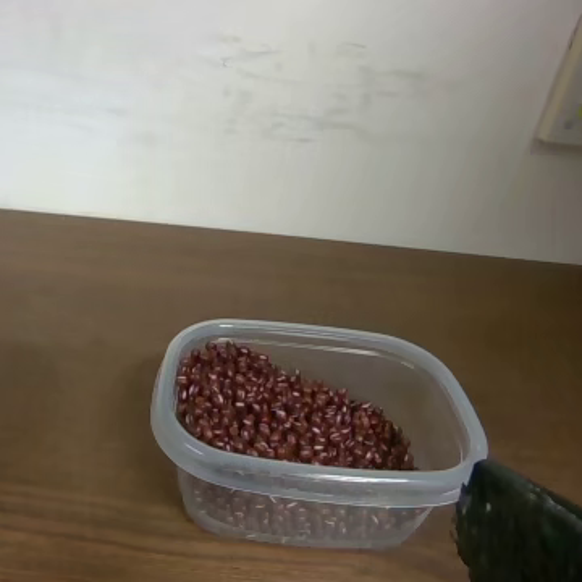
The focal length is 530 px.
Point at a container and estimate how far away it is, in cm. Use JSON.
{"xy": [293, 503], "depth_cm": 24.3}
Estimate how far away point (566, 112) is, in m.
0.546
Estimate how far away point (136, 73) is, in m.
0.553
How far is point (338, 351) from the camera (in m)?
0.318
